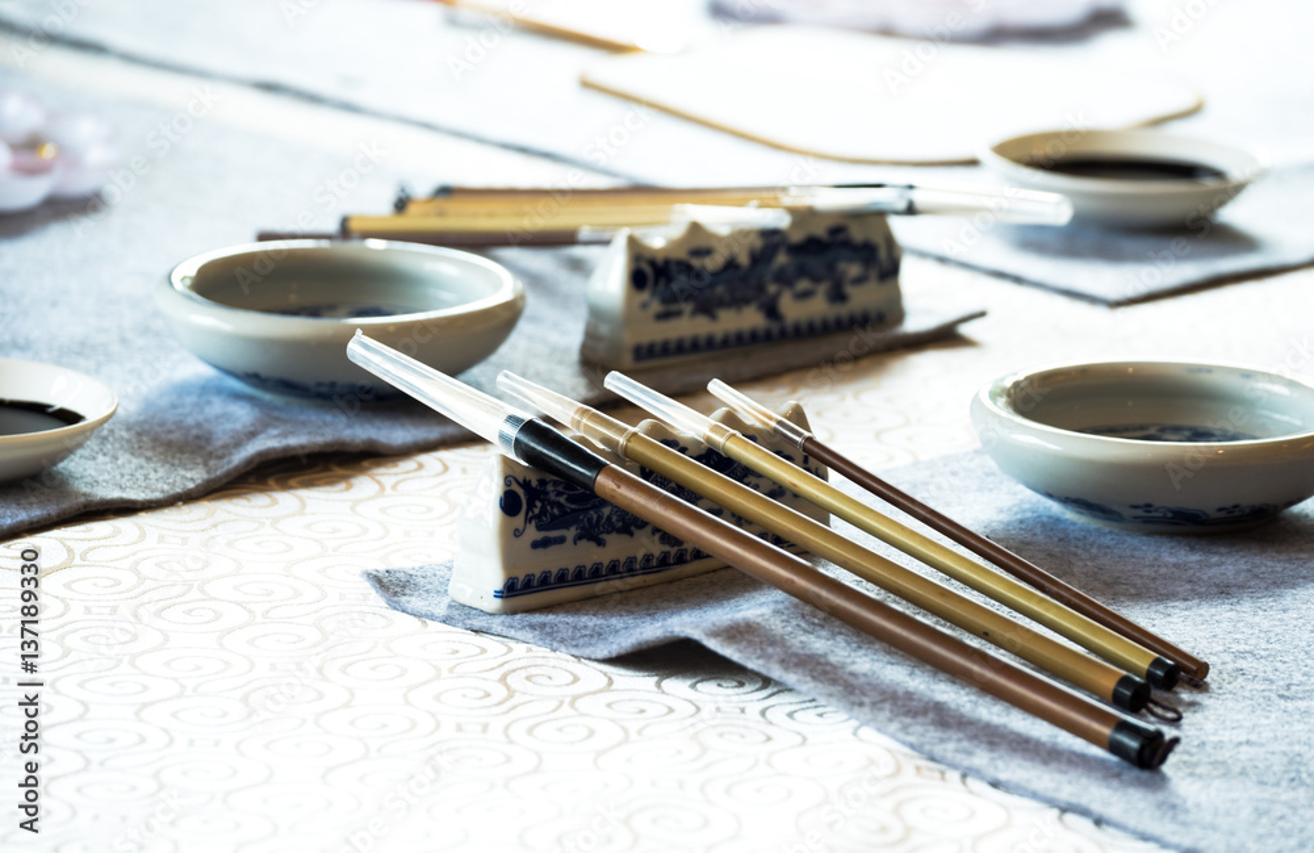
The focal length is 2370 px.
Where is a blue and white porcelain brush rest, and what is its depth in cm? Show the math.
Location: (593, 532)
Edge pixels: (453, 567), (824, 467)
Apparent size = √((824 − 453)² + (567 − 467)²) = 384 px
Physical size ≈ 10.3 cm
Distance from the camera = focal length × physical size / apparent size = 2370 × 10.3 / 384 = 63.6 cm
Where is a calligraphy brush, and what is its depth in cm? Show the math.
Location: (761, 561)
Edge pixels: (347, 345), (1162, 759)
Apparent size = √((1162 − 347)² + (759 − 345)²) = 914 px
Physical size ≈ 22.8 cm
Distance from the camera = focal length × physical size / apparent size = 2370 × 22.8 / 914 = 59.1 cm
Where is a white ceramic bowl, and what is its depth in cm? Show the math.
Location: (327, 306)
Edge pixels: (164, 312), (522, 306)
Apparent size = √((522 − 164)² + (312 − 306)²) = 358 px
Physical size ≈ 12.3 cm
Distance from the camera = focal length × physical size / apparent size = 2370 × 12.3 / 358 = 81.4 cm
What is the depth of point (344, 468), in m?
0.763
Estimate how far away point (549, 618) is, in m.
0.634
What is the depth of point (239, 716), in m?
0.593
